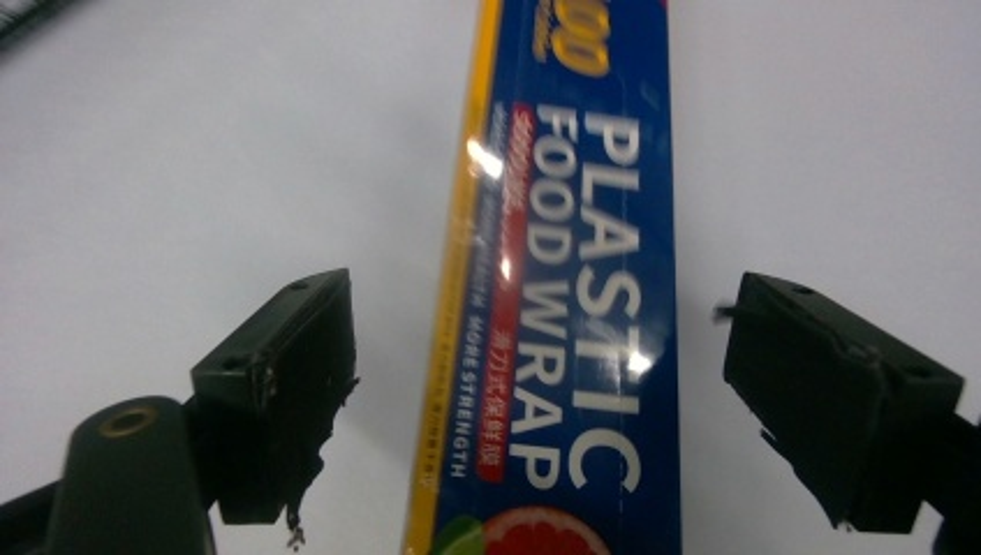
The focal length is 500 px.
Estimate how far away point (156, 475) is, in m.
0.050
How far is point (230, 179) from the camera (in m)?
0.174
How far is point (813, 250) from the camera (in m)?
0.176
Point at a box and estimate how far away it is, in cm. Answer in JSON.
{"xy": [547, 475], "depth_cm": 9.7}
